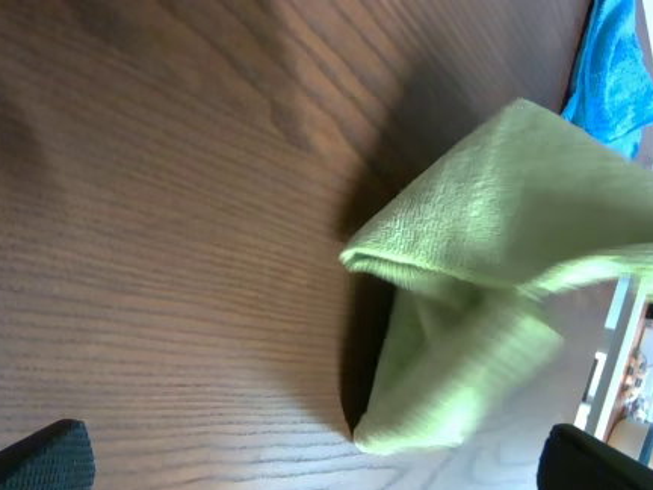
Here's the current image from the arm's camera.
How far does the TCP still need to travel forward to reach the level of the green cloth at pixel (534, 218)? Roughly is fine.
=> 14 centimetres
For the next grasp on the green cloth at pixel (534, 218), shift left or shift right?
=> right
